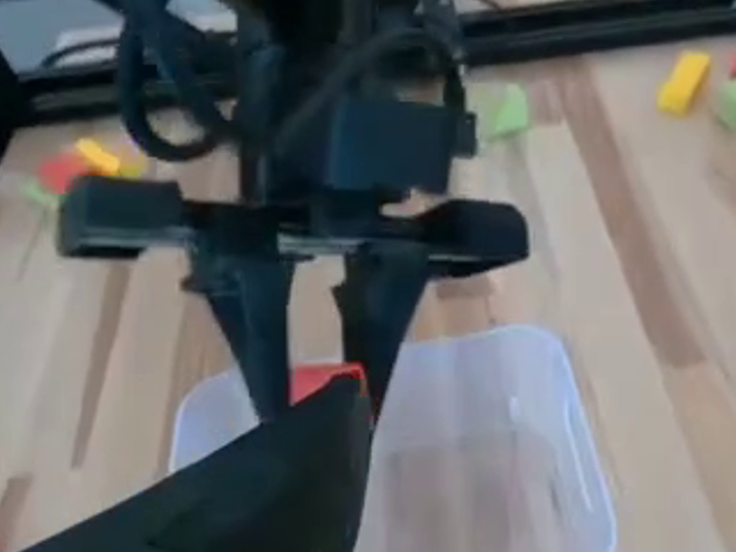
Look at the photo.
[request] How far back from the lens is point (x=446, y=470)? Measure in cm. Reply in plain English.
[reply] The estimated depth of point (x=446, y=470) from the camera is 43 cm.
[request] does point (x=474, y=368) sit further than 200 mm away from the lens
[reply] yes
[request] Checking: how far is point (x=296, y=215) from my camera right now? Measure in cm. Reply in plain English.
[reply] The z-distance from the camera to point (x=296, y=215) is 30 cm.
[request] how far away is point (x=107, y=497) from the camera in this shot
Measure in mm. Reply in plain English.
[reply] Point (x=107, y=497) appears at a camera distance of 460 mm.
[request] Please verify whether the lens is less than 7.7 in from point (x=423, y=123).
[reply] no
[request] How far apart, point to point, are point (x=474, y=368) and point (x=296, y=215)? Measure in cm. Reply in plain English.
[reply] The distance from point (x=474, y=368) to point (x=296, y=215) is 16 cm.
